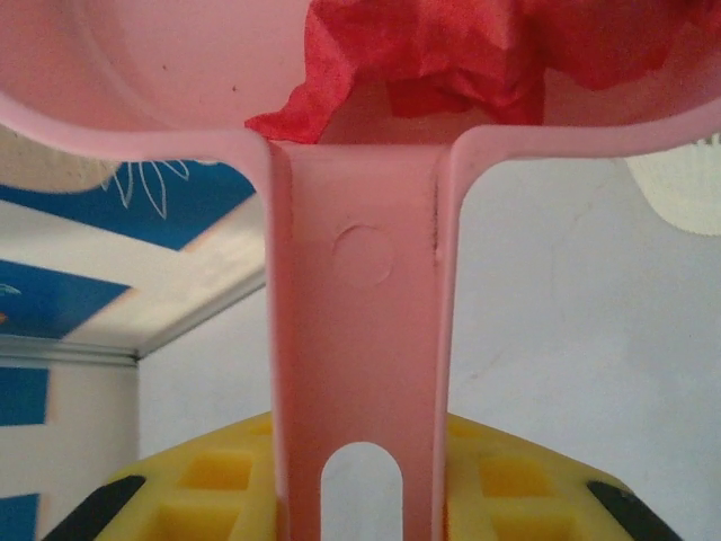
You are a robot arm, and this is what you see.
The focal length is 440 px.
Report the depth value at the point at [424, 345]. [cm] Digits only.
6.5
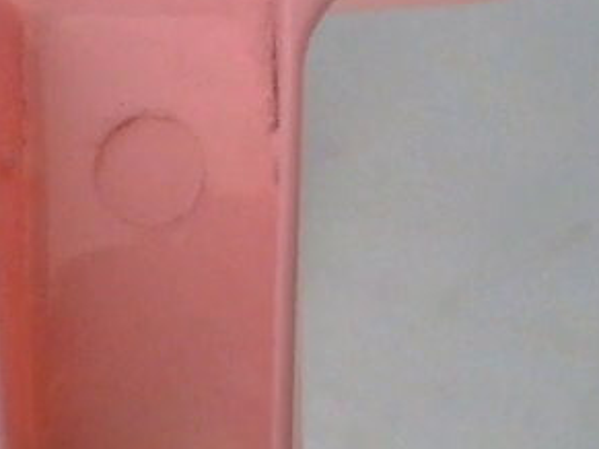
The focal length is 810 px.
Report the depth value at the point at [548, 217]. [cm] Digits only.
39.3
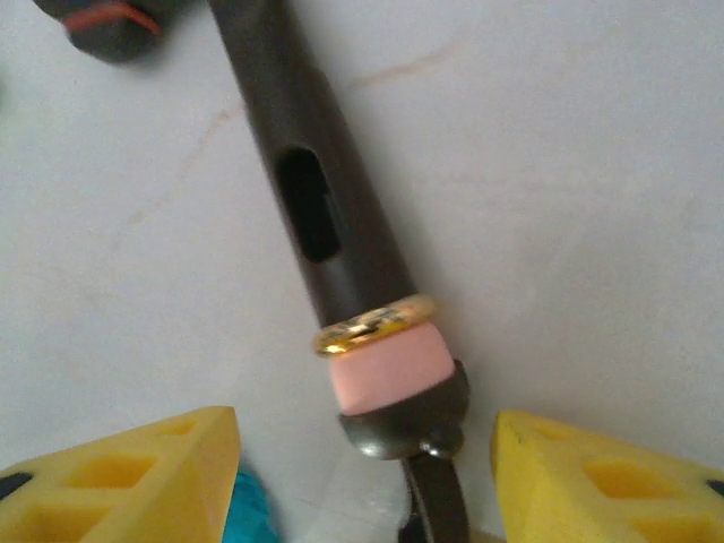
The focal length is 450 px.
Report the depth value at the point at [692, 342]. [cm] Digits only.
8.8
